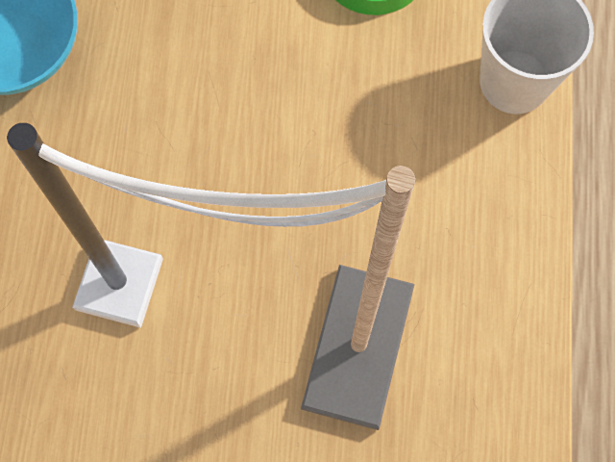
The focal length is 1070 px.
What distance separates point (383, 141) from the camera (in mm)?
871

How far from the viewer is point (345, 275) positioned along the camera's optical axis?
82.2cm

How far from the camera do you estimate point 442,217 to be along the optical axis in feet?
2.79

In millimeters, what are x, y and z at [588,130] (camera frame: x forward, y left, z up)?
(1797, -472, 169)

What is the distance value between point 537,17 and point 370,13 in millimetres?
142

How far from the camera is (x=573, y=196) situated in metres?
1.76

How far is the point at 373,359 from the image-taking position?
2.633ft

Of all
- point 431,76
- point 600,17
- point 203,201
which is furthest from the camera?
point 600,17

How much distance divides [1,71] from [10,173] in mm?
89

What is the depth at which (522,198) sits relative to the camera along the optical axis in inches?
33.73

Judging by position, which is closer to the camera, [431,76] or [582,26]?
[582,26]

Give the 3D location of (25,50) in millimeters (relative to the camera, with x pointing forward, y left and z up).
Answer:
(889, 235, 150)

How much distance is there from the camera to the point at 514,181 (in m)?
0.86

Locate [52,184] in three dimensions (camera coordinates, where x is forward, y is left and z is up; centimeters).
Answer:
(59.3, 14.1, 2.6)

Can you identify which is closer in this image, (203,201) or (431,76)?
(203,201)

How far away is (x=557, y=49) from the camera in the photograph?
33.68 inches

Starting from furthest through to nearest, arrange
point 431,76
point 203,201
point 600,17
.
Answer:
point 600,17, point 431,76, point 203,201

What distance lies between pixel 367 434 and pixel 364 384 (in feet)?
0.13

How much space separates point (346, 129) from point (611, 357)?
96.6cm

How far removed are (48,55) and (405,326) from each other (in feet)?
1.21

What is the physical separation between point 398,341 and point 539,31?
0.904 feet

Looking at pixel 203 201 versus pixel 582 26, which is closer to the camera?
pixel 203 201

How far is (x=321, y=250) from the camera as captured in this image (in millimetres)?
843
